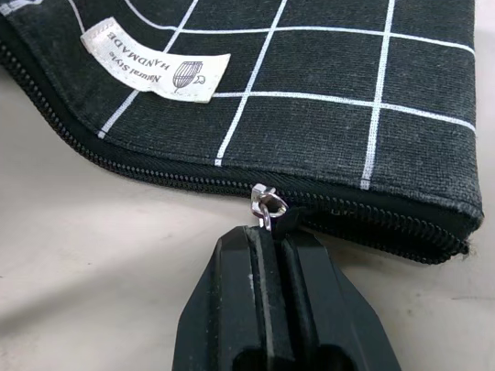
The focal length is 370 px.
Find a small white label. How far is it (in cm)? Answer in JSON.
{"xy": [154, 70], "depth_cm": 12.4}
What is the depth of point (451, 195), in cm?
8.2
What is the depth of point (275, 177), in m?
0.094
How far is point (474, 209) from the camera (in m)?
0.081
